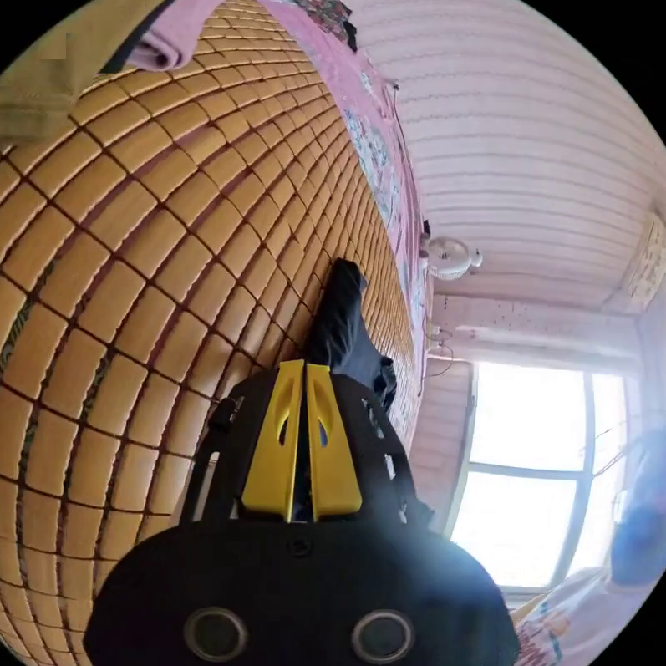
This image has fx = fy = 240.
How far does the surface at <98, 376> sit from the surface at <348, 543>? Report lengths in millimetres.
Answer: Approx. 123 millimetres
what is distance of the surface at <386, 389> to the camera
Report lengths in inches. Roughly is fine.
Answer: Approx. 19 inches
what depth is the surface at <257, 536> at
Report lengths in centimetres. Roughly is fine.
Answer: Approx. 4 centimetres
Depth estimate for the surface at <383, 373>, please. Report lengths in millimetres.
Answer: Approx. 475 millimetres
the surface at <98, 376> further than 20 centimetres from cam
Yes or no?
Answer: No
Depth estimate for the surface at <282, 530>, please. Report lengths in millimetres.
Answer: Approx. 43 millimetres
